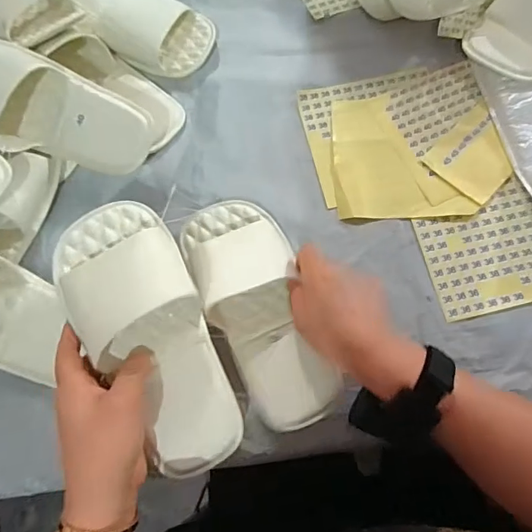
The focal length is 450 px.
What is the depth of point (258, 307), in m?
0.406
